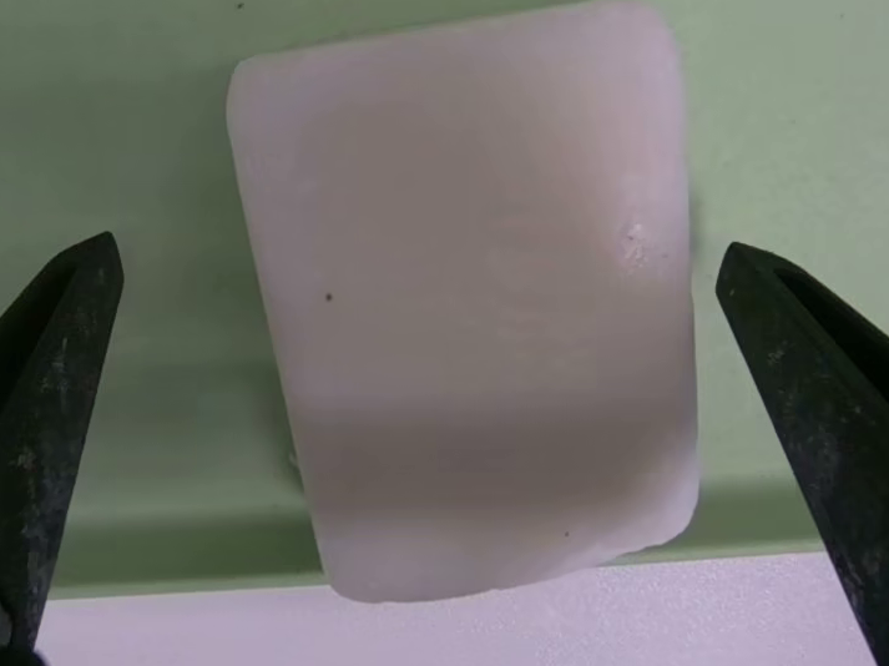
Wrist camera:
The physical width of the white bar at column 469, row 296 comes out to 5.8 centimeters.
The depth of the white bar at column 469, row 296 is 10.8 centimeters.
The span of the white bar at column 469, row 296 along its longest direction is 8.2 centimeters.
